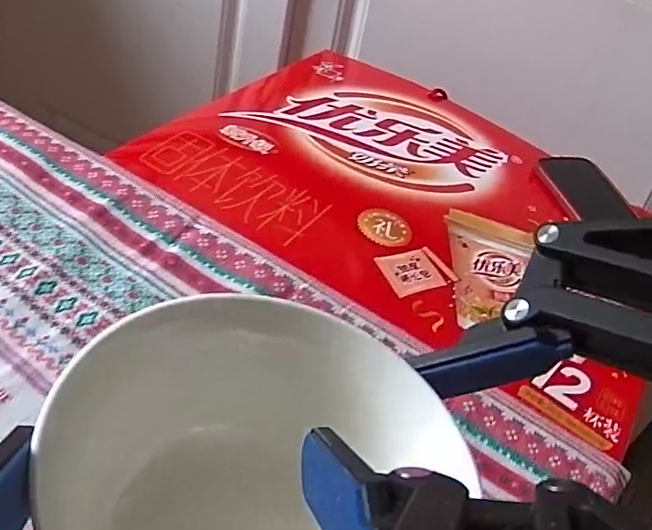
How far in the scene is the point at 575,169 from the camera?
624 millimetres

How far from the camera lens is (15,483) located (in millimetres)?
116

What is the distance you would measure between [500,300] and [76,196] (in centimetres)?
30.5

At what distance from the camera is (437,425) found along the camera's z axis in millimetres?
178

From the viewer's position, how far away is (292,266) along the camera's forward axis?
0.43m

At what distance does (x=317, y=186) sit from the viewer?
0.52 metres

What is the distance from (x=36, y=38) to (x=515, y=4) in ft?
2.66

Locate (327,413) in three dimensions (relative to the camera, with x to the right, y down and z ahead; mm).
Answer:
(1, 42, 190)

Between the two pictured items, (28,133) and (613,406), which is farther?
(28,133)

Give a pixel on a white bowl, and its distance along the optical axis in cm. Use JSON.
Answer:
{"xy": [232, 470], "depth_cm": 18.1}

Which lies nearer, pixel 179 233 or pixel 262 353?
pixel 262 353

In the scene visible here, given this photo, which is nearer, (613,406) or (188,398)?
(188,398)

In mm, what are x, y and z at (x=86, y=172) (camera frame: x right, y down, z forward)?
(-168, -67, 459)

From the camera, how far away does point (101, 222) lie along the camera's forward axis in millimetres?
423

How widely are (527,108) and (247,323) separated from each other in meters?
0.66

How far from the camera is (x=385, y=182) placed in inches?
21.64

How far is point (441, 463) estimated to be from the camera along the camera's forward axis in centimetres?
17.4

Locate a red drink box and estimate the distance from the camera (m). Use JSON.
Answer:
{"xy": [369, 205], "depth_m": 0.519}

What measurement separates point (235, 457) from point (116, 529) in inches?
1.61
